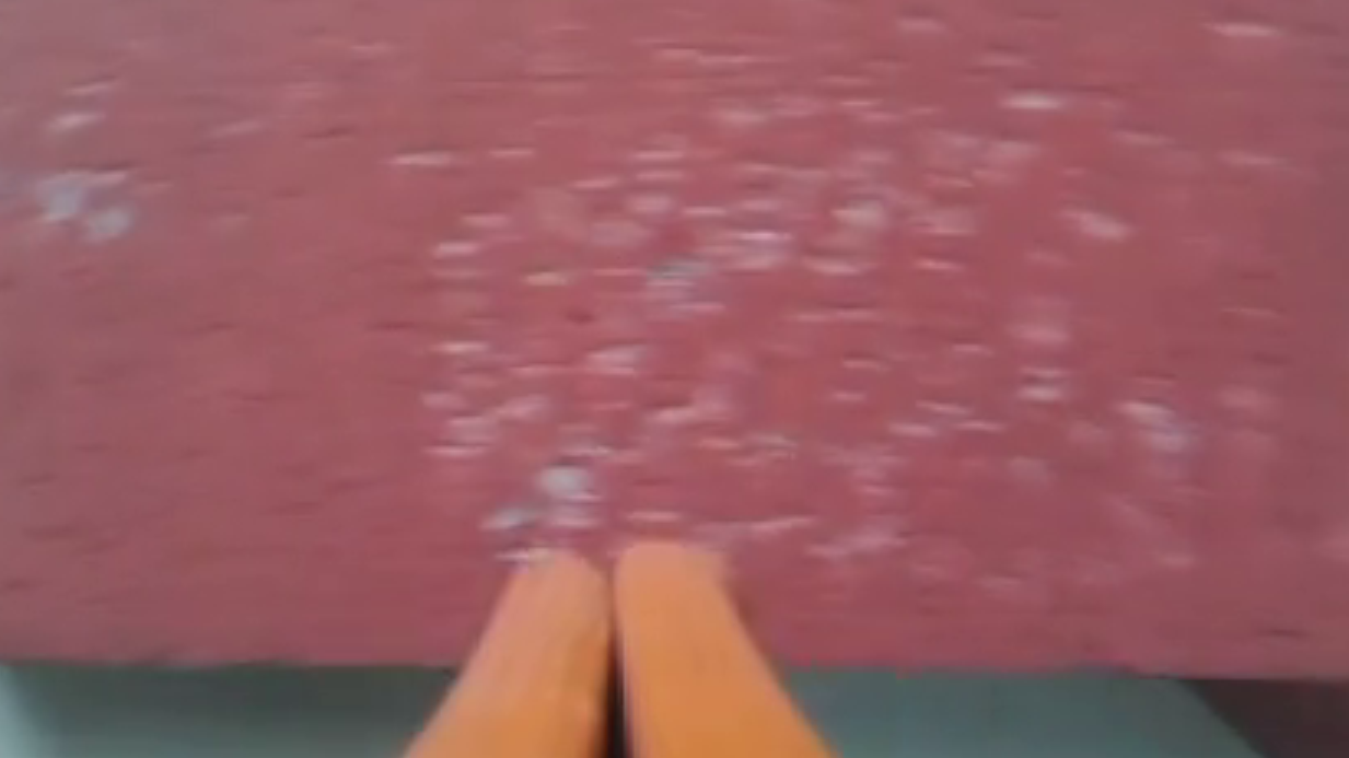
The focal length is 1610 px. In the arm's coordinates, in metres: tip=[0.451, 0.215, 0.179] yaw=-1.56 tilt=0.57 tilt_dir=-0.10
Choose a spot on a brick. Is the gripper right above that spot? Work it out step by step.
Brick: at (339, 247)
Where the gripper would land: (531, 616)
Error right in the image ≈ -0.032 m
Error up in the image ≈ 0.054 m
Image right, in the arm's axes = (cos(yaw), sin(yaw)) = (cos(-1.56), sin(-1.56)) = (0.011, -1.000)
Image up, in the arm's axes = (-sin(yaw), cos(yaw)) = (1.000, 0.011)
Move = error right · image right + error up · image up = -0.032 · (0.011, -1.000) + 0.054 · (1.000, 0.011) = (0.054, 0.033) m
New position = tip + move = (0.451, 0.215) + (0.054, 0.033) = (0.505, 0.248) m
Length of the move = √(0.054² + 0.033²) = 0.063 m
Lined up (within 0.02 m)? 0.063 ≥ 0.02, so no
